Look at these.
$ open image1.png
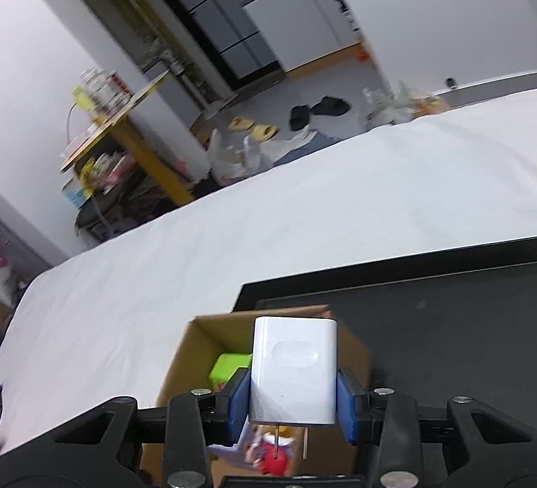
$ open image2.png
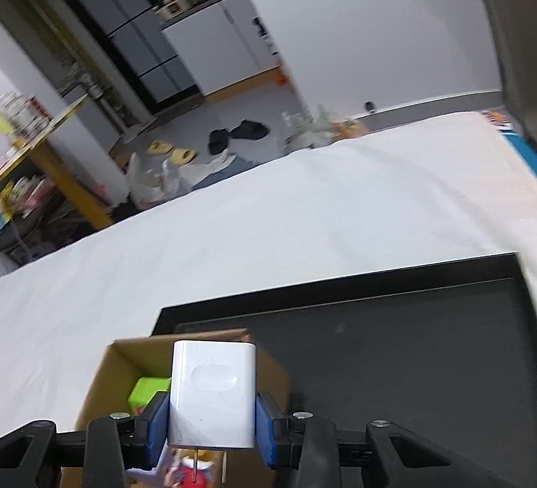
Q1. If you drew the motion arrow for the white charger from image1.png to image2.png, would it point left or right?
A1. left

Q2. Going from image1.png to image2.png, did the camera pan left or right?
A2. right

